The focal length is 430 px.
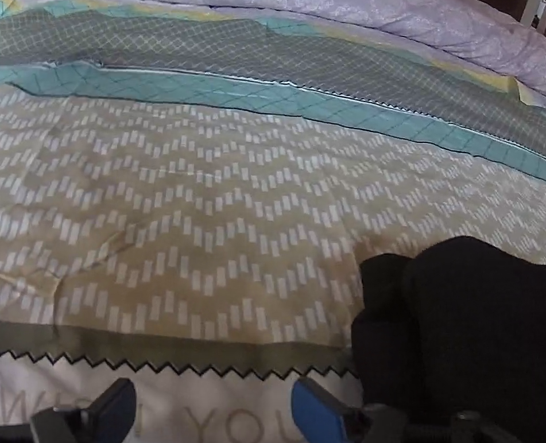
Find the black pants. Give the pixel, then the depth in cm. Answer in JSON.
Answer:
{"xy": [496, 329], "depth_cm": 17.1}

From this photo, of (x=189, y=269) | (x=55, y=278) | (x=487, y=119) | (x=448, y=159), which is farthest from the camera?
(x=487, y=119)

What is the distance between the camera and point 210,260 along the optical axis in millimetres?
245

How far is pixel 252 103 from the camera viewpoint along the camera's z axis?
430 mm

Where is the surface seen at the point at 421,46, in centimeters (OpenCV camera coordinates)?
(35.6, -42.2, 91.8)

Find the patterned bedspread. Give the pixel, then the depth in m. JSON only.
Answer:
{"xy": [151, 209], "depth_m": 0.270}

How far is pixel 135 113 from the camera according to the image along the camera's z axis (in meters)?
0.366

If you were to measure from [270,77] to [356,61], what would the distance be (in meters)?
0.208

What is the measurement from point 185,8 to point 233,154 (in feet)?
2.017

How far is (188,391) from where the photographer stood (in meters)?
0.174

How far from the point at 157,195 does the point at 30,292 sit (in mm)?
113

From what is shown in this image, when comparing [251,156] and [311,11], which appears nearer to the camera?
[251,156]

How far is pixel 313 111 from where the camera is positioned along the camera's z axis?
0.447 m

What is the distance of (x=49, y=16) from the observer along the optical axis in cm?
54.4

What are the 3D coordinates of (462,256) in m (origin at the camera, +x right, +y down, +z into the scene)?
(0.097, 0.015, 0.203)

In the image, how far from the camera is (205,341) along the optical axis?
198 mm

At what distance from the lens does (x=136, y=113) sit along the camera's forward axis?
0.367 meters

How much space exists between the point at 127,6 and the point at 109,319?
645 millimetres

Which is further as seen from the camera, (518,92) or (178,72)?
(518,92)
